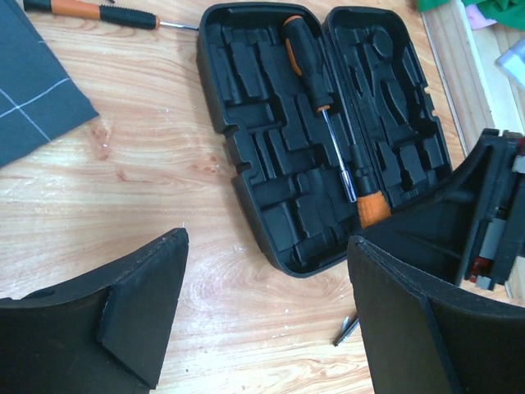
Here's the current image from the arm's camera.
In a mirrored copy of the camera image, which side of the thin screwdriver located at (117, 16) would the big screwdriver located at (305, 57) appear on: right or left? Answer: left
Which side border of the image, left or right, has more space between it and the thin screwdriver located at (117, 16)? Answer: right
